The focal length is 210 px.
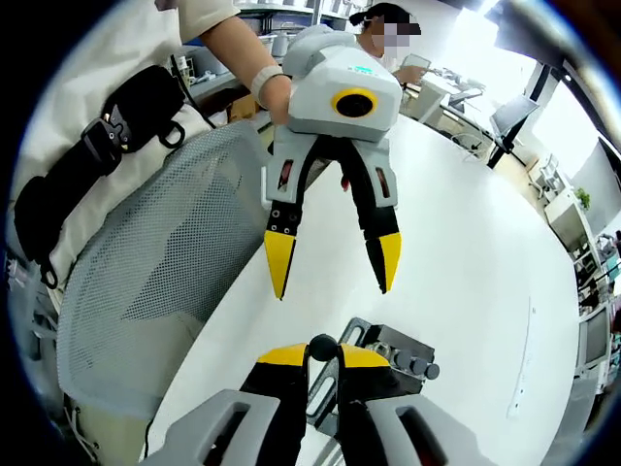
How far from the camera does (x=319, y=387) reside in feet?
0.67

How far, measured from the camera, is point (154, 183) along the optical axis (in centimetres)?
17.0

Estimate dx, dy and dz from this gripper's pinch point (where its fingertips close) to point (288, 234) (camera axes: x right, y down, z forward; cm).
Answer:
(-2.6, -7.1, 2.3)

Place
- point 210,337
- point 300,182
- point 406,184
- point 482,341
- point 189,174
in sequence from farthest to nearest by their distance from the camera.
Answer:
point 406,184, point 482,341, point 210,337, point 189,174, point 300,182

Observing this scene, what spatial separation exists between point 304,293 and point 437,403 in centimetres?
26.3

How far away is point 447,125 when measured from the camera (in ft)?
7.25

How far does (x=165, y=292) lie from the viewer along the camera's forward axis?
208 mm

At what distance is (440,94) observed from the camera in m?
1.30

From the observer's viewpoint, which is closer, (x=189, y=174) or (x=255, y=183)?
(x=189, y=174)

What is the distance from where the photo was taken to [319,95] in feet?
0.33

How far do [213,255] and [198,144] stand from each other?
151 millimetres

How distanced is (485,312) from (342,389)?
0.36 meters

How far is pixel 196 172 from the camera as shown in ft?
0.68

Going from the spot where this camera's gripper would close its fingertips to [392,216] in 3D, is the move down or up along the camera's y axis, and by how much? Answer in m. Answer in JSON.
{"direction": "up", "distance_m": 0.086}

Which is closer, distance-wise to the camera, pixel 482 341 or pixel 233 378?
pixel 233 378

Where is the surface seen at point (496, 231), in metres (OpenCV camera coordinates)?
(0.434, -0.038, 0.365)

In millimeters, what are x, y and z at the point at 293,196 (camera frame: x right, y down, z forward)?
(-18, -36, 143)

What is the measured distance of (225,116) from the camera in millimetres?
1164

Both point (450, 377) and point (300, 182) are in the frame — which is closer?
point (300, 182)

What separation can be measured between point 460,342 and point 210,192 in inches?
16.67

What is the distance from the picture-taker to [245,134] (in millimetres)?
225

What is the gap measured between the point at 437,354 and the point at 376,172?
263 millimetres

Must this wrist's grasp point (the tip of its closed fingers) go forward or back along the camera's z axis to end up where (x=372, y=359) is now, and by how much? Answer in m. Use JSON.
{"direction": "back", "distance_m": 0.042}

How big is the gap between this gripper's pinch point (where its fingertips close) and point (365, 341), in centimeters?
12.4

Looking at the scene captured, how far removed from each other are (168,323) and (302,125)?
0.28 meters

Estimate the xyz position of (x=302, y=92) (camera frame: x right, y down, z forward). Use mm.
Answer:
(-10, -95, 101)

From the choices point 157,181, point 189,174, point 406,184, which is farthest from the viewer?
point 406,184
